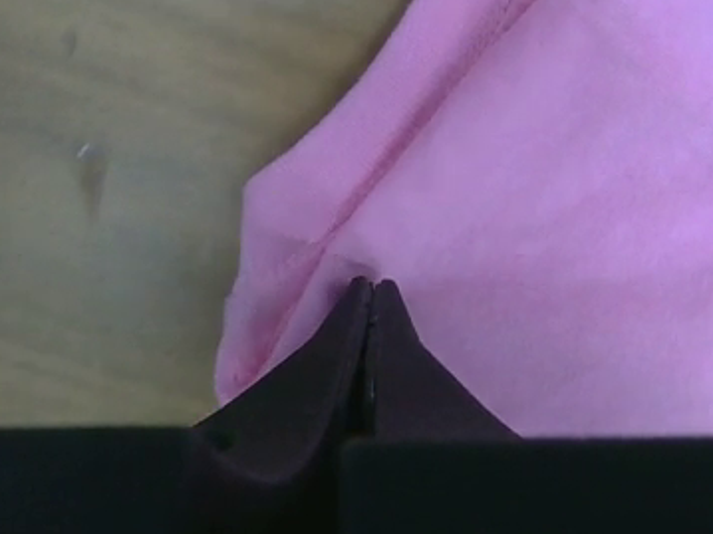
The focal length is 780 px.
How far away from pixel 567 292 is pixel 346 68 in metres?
0.062

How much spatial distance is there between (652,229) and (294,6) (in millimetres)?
81

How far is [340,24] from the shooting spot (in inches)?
5.70

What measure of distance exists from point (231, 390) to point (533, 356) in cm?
6.2

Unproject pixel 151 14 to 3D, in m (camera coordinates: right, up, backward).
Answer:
(-0.038, 0.047, -0.143)

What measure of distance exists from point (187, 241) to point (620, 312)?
0.287 feet

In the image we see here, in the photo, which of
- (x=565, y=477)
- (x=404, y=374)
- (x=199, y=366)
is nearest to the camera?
(x=565, y=477)

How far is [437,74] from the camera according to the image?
142mm

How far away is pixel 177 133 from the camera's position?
0.494 feet

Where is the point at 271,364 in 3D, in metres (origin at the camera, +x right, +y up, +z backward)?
(-0.017, -0.019, -0.159)

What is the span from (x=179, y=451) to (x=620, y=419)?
140 mm

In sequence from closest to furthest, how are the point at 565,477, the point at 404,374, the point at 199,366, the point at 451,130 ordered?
the point at 565,477 < the point at 404,374 < the point at 451,130 < the point at 199,366

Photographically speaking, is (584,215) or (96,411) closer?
(584,215)

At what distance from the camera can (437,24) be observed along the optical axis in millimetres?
140

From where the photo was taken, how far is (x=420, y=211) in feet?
0.487

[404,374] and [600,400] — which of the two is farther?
[600,400]

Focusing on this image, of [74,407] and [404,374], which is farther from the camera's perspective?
[74,407]

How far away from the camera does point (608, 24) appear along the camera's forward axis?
13.8 centimetres

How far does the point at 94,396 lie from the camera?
0.168 metres

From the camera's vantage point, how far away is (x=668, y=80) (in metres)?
0.140

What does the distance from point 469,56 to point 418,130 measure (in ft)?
0.055

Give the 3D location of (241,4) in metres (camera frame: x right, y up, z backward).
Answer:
(-0.021, 0.049, -0.143)

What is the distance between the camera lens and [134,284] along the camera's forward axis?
0.160 meters
